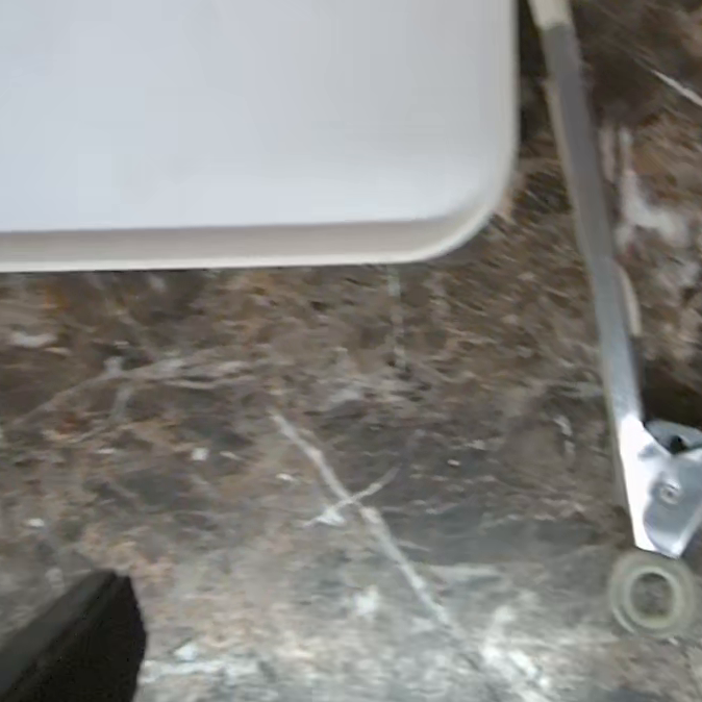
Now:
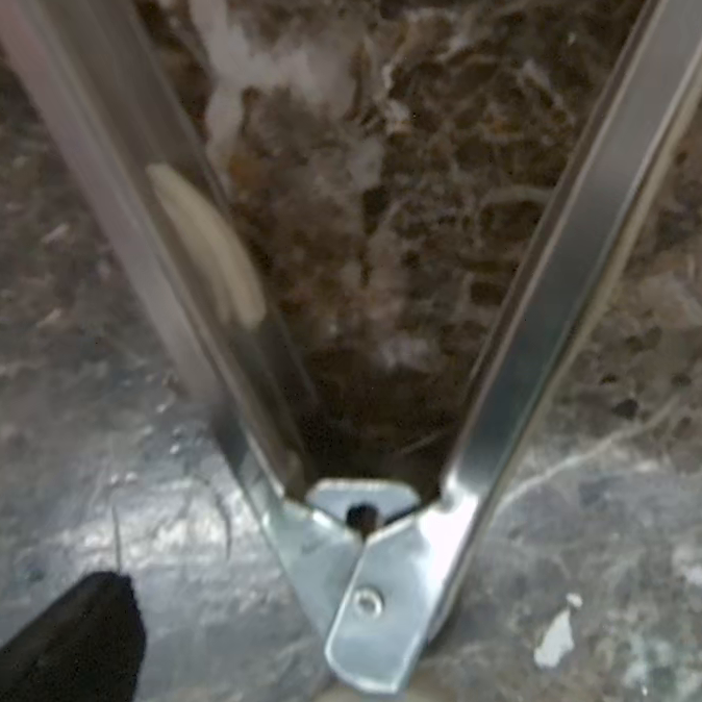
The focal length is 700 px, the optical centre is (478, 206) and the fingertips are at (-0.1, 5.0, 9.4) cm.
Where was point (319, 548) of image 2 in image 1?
[650, 456]
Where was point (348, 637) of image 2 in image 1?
[652, 514]
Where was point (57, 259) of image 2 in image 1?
[523, 289]
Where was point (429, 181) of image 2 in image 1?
out of view
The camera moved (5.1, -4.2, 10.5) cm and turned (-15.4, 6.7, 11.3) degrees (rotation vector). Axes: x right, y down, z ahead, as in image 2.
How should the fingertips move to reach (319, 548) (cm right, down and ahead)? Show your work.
Match in image 1: (650, 456)
Lens distortion: small
With the camera's turn undone = (650, 456) rotated by (15.4, -6.7, -11.3) degrees = (583, 228)
Parallax in y = 228 - 548 = -320 px
Pixels from centre = 228 - 206 = 22 px
Depth = (focal length * move down - pixels from centre * move ahead) / parallax = (700 * (-4.2) - 22 * 10.5) / (-320) = (-2940 - 231) / (-320) = -3171 / (-320) = 9.9 cm
Right of the camera ≈ -2.3 cm
Down from the camera ≈ 4.5 cm
From the fingertips = (right, down, depth) - fingertips = (-2.3, 4.5, 9.9) - (-0.1, 5.0, 9.4) = (-2.2, -0.5, 0.5) cm
Would the fingertips close on that exact spot? maybe
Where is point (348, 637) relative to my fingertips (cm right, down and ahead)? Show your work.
Match in image 1: (652, 514)
Lens distortion: small
With the camera's turn undone = (652, 514) rotated by (15.4, -6.7, -11.3) degrees = (592, 277)
Parallax in y = 277 - 637 = -360 px
Pixels from centre = 277 - 206 = 71 px
Depth = (focal length * move down - pixels from centre * move ahead) / parallax = (700 * (-4.2) - 71 * 10.5) / (-360) = (-2940 - 745.5) / (-360) = -3685.5 / (-360) = 10.2 cm
Right of the camera ≈ -1.9 cm
Down from the camera ≈ 5.9 cm
From the fingertips = (right, down, depth) - fingertips = (-1.9, 5.9, 10.2) - (-0.1, 5.0, 9.4) = (-1.8, 0.9, 0.8) cm
Would the fingertips close on that exact spot? maybe
